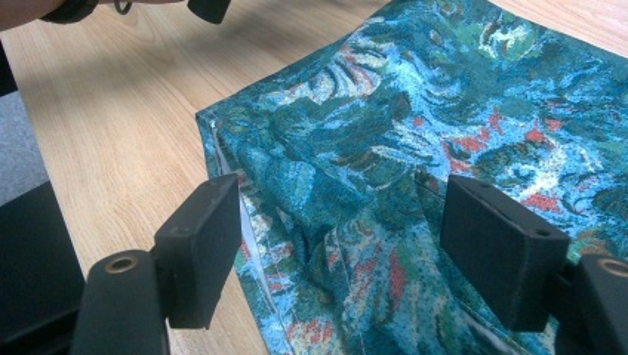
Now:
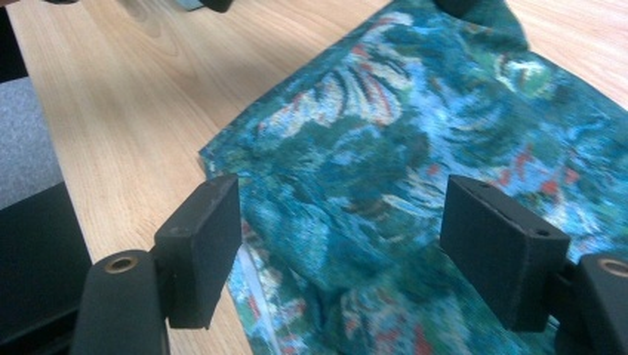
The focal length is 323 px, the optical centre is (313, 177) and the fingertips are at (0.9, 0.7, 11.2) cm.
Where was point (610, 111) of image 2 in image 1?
[603, 56]
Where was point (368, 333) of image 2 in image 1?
[348, 265]
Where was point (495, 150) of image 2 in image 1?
[466, 112]
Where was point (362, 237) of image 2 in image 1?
[350, 186]
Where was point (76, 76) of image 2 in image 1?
[56, 69]
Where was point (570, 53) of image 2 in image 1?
[560, 1]
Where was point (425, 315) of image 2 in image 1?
[400, 242]
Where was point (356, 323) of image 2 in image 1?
[337, 256]
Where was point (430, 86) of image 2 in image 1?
[403, 57]
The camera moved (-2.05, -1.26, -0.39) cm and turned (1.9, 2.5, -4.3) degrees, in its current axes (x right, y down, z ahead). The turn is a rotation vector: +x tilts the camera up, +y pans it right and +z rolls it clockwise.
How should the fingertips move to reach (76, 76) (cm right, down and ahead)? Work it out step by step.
In image 1: (56, 69)
Lens distortion: small
With the camera's turn undone = (56, 69) rotated by (-1.9, -2.5, 4.3) degrees = (44, 57)
Disparity in x = 44 − 76 = -32 px
Pixels from centre = 44 − 313 = -269 px
Depth = (focal length × move right − pixels from centre × move ahead) / disparity = (323 × (-2.05) − (-269) × (-0.39)) / (-32) = (-662.15 − 104.91) / (-32) = -767.06 / (-32) = 24.0 cm
Right of the camera ≈ -17.8 cm
Down from the camera ≈ -7.6 cm
Offset = (right, down, depth) − fingertips = (-17.8, -7.6, 24.0) − (0.9, 0.7, 11.2) = (-18.7, -8.3, 12.8) cm
Is that point where the fingertips would close? no
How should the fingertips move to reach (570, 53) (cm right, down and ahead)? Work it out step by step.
In image 1: (560, 1)
Lens distortion: small
With the camera's turn undone = (560, 1) rotated by (-1.9, -2.5, 4.3) degrees = (546, 37)
Disparity in x = 546 − 570 = -24 px
Pixels from centre = 546 − 313 = 233 px
Depth = (focal length × move right − pixels from centre × move ahead) / disparity = (323 × (-2.05) − 233 × (-0.39)) / (-24) = (-662.15 − (-90.87)) / (-24) = -571.28 / (-24) = 23.8 cm
Right of the camera ≈ 19.2 cm
Down from the camera ≈ -9.2 cm
Offset = (right, down, depth) − fingertips = (19.2, -9.2, 23.8) − (0.9, 0.7, 11.2) = (18.3, -9.9, 12.6) cm
Is that point where the fingertips would close? no
